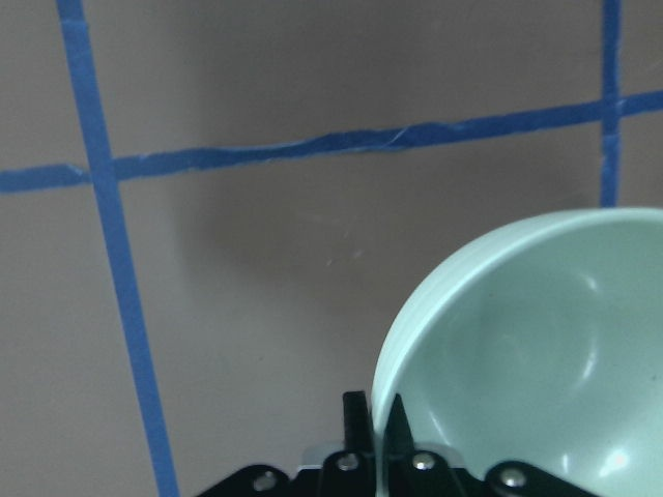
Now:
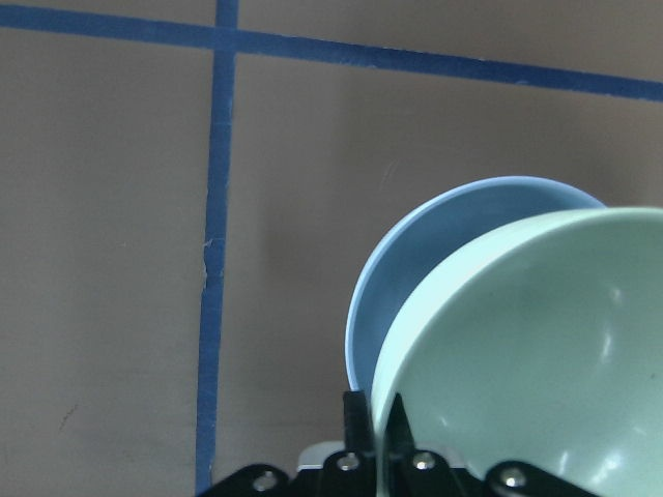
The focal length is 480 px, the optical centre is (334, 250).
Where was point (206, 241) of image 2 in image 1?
out of view
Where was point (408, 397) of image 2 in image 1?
moved
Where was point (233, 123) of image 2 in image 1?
out of view
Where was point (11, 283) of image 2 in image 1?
out of view
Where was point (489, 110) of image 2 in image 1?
out of view
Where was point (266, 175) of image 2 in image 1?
out of view
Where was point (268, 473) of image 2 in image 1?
on the gripper
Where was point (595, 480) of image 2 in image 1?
moved
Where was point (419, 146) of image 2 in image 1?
out of view
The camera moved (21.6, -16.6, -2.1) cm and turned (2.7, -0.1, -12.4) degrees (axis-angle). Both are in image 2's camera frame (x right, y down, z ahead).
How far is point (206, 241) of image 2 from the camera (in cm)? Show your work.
In image 1: out of view, so can't triangulate
Estimated depth ≈ 23.4 cm
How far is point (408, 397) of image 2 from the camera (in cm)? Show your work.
In image 1: it moved, so can't triangulate
Estimated depth ≈ 17.7 cm
